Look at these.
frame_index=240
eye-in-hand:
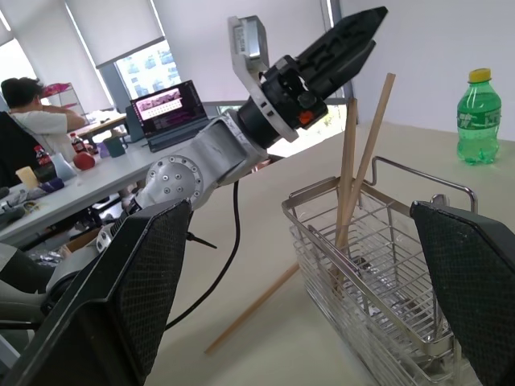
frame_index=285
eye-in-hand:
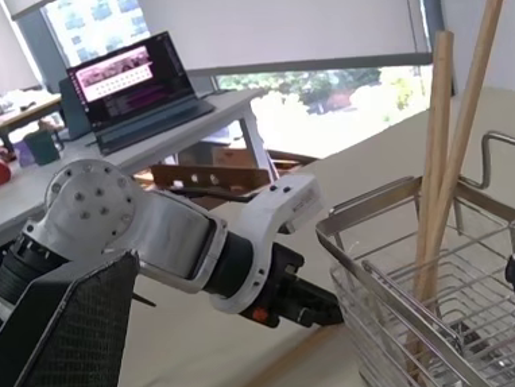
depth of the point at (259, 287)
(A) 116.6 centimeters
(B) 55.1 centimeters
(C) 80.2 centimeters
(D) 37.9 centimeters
(D) 37.9 centimeters
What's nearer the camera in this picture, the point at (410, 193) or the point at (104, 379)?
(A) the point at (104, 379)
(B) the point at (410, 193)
(A) the point at (104, 379)
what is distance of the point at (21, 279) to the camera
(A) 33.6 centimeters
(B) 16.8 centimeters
(A) 33.6 centimeters
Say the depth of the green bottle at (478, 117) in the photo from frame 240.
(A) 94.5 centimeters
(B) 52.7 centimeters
(B) 52.7 centimeters
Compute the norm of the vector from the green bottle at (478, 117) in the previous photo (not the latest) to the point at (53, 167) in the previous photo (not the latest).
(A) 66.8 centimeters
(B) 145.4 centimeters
(B) 145.4 centimeters
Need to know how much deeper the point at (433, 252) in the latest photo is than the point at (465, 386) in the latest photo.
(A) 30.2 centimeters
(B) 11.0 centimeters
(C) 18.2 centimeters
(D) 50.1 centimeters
(B) 11.0 centimeters
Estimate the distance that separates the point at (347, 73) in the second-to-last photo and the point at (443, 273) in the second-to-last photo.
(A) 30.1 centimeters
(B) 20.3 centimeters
(B) 20.3 centimeters
